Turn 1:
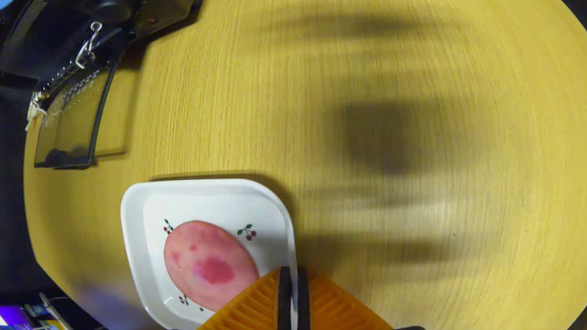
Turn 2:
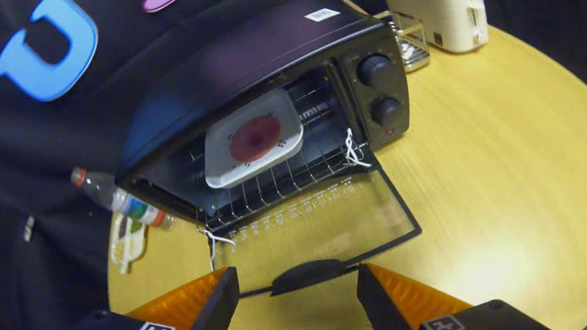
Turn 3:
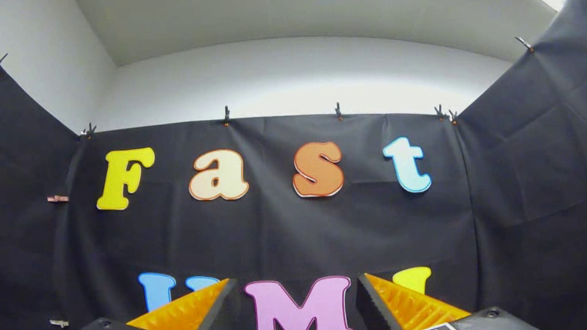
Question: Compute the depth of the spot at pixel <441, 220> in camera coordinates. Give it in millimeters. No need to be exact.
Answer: 853 millimeters

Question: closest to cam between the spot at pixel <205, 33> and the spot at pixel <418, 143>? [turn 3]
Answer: the spot at pixel <418, 143>

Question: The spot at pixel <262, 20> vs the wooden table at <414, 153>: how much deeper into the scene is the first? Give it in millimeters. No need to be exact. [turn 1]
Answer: 22 millimeters

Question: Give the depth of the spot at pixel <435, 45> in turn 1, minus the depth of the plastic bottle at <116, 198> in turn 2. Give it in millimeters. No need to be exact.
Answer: -189 millimeters

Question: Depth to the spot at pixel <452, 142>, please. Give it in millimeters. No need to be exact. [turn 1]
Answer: 124 millimeters

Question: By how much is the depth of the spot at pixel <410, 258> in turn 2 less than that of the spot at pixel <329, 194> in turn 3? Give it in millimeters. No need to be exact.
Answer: 665 millimeters

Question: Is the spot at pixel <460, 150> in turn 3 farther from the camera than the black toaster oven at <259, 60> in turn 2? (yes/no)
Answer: yes

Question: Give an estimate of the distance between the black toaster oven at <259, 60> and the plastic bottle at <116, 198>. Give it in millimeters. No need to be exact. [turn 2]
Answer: 316 millimeters

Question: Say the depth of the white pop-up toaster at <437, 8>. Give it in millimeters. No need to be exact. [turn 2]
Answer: 276 millimeters

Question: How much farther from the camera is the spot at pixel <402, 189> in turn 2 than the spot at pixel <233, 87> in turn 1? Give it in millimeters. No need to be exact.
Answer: 116 millimeters

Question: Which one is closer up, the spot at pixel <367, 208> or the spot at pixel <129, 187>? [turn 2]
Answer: the spot at pixel <129, 187>

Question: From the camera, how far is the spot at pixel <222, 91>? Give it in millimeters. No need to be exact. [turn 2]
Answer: 199 millimeters

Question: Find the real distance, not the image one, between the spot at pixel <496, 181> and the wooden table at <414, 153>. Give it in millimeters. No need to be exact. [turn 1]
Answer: 61 millimeters

